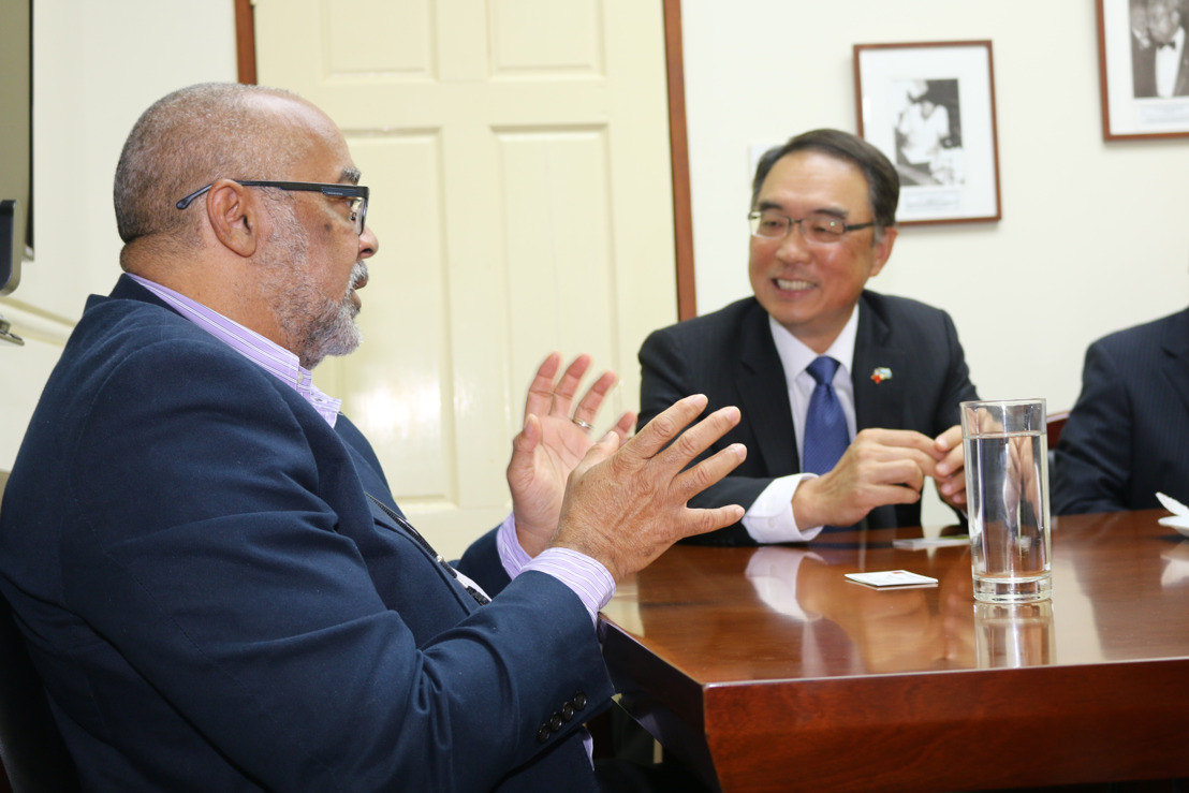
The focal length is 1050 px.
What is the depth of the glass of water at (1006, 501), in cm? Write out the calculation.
Endpoints: (1003, 400), (1014, 604)
True size ≈ 20.4 cm
Size in the image = sqrt((1014 - 1003)^2 + (604 - 400)^2) = 204 px
Depth = focal length * true size / size in the image = 1050 * 20.4 / 204 = 105.0 cm
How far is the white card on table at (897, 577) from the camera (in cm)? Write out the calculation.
Endpoints: (851, 580), (933, 577)
True size ≈ 9.4 cm
Size in the image = sqrt((933 - 851)^2 + (580 - 577)^2) = 82 px
Depth = focal length * true size / size in the image = 1050 * 9.4 / 82 = 120.4 cm
